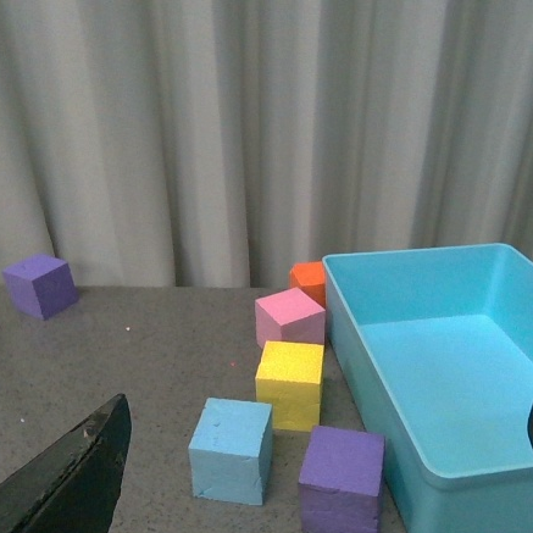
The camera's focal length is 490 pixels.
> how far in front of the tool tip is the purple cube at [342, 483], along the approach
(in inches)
I'd say 6.1 in.
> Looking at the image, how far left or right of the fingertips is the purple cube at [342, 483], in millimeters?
My estimate is 35 mm to the right.
